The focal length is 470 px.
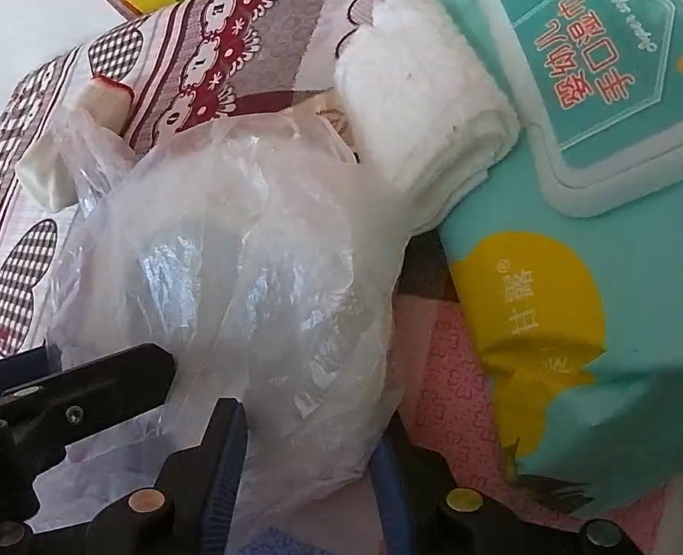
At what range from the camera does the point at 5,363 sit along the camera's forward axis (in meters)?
0.15

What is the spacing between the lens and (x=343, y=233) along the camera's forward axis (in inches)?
4.20

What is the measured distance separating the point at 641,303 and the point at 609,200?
0.02 meters

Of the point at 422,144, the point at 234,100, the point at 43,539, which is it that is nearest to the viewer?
the point at 43,539

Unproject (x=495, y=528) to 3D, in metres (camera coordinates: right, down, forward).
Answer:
(0.027, 0.043, 0.070)

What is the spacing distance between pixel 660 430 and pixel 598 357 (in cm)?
1.9

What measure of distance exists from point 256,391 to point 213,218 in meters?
0.05

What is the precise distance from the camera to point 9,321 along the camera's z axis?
8.80 inches

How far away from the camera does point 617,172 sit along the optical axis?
0.273 feet

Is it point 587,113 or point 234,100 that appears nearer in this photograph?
point 587,113

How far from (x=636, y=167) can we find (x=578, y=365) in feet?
0.14

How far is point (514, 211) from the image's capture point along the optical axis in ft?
0.34

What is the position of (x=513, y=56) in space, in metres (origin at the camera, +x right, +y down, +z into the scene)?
(0.046, -0.059, 0.110)

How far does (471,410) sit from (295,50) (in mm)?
170

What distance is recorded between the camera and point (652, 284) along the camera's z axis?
0.240 feet

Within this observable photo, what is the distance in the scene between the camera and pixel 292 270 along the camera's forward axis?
110 mm

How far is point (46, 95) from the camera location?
313 mm

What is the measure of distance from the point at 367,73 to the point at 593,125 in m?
0.07

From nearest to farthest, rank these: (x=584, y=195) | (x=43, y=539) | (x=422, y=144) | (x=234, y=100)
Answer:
(x=43, y=539) → (x=584, y=195) → (x=422, y=144) → (x=234, y=100)

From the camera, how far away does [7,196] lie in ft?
0.92

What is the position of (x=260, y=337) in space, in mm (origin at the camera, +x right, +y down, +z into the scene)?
(-20, 15, 114)

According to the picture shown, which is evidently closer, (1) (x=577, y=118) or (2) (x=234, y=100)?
(1) (x=577, y=118)

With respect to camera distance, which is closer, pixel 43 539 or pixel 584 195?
pixel 43 539
